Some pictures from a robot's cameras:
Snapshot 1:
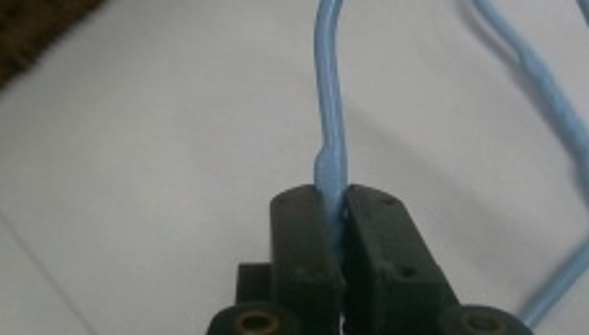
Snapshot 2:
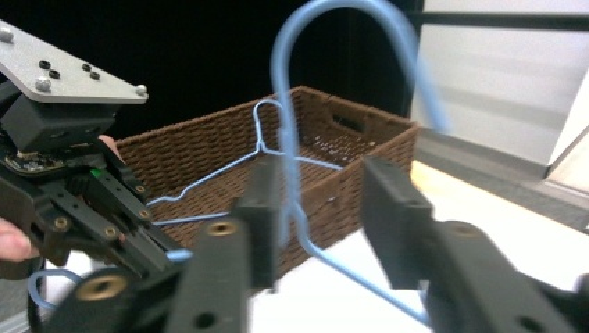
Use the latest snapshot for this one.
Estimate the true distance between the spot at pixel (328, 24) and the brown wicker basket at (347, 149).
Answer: Around 98.7 cm
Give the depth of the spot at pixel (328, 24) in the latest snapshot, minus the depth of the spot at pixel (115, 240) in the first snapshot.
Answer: 115.4 cm
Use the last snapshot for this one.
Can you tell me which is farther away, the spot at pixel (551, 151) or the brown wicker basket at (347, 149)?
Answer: The spot at pixel (551, 151)
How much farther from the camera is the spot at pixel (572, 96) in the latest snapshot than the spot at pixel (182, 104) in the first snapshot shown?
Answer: 109.6 cm
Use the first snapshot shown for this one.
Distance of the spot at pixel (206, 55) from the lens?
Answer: Around 18.6 cm
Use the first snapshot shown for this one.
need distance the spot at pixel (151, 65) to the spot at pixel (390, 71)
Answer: Around 7.7 cm
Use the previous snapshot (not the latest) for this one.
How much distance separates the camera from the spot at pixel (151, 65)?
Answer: Around 18.6 cm
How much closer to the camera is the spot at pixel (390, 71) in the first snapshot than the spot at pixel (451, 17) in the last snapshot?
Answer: 83.2 cm
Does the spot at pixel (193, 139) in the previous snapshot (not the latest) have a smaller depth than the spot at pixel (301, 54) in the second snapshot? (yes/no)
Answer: Yes
